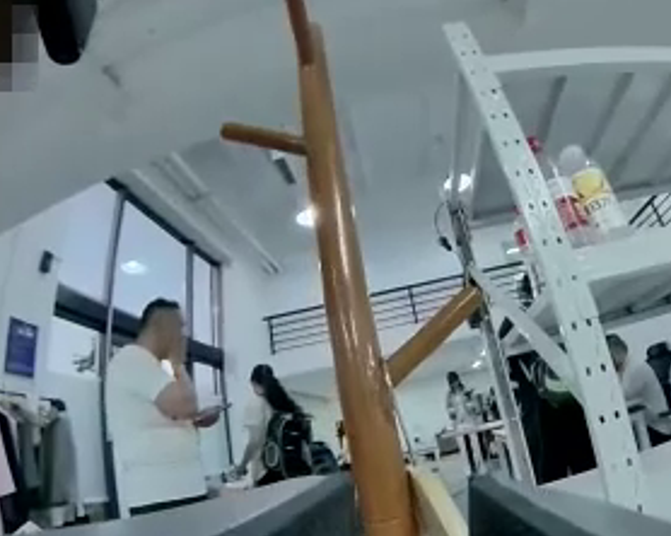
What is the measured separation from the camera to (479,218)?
1081mm

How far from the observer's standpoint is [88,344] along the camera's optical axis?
3626 mm

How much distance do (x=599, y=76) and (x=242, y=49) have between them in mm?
1436

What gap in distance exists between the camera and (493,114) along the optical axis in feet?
1.766

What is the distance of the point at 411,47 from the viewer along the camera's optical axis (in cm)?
159.3

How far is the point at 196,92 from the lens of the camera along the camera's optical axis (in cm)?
165.2

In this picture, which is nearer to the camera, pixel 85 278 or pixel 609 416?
pixel 609 416

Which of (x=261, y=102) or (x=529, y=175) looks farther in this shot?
(x=261, y=102)

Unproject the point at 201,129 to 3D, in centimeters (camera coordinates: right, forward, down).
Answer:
(-65.6, 172.5, -66.5)

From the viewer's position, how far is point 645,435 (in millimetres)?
1477

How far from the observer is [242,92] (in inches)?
66.39

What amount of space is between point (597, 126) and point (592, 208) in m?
0.483

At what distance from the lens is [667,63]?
515 millimetres

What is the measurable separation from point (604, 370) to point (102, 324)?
4.498m

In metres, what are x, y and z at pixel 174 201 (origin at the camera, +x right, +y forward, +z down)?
(-2.265, 5.094, -0.937)

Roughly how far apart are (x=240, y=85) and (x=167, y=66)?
1.103ft

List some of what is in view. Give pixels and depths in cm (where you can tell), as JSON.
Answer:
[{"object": "hanger", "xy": [384, 500]}, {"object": "rack pole", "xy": [343, 322], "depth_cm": 23.1}]

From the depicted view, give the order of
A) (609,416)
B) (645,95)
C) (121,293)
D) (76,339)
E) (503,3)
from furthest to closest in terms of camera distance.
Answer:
(121,293) > (76,339) > (503,3) > (645,95) > (609,416)
